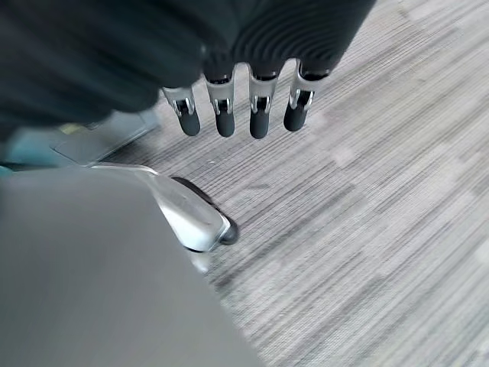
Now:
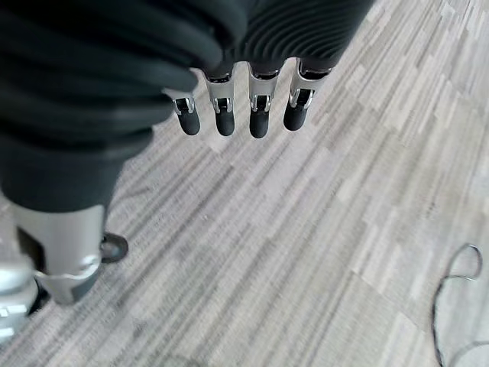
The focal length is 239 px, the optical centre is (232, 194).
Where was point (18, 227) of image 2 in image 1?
moved
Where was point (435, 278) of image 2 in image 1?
out of view
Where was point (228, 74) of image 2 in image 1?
on the gripper
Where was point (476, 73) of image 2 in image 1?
out of view
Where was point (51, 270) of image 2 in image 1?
moved
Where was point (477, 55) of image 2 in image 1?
out of view
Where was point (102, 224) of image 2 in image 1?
moved
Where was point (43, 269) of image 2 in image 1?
moved
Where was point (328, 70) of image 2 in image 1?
on the gripper
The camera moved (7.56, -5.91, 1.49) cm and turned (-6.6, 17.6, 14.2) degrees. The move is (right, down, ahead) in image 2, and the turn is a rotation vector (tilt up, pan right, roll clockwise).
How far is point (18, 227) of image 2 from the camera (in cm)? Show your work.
In image 1: it moved, so can't triangulate
Depth: about 12.8 cm
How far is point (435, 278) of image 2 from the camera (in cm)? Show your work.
In image 1: out of view, so can't triangulate
Depth: about 67.1 cm
